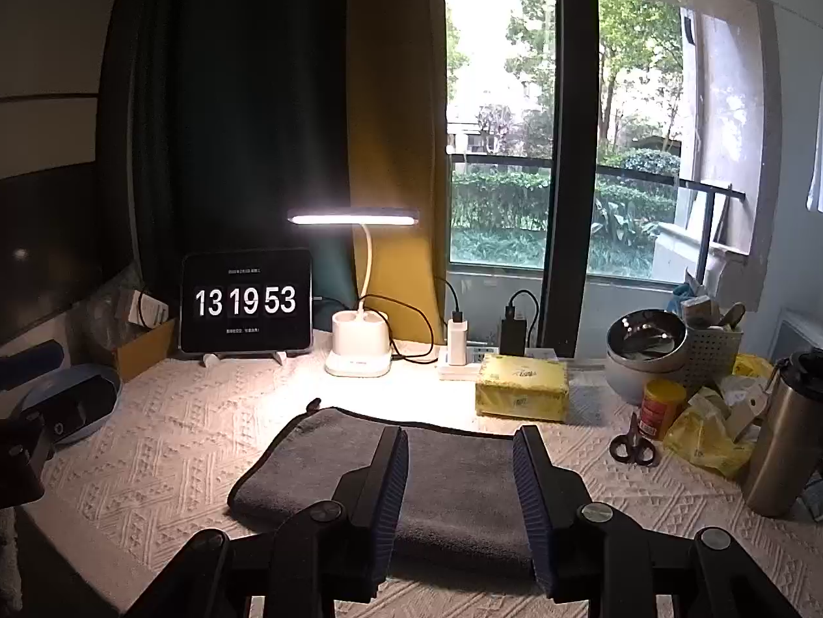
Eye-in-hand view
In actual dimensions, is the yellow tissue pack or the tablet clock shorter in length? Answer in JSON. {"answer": "yellow tissue pack"}
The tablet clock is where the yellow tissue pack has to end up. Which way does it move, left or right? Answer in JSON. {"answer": "left"}
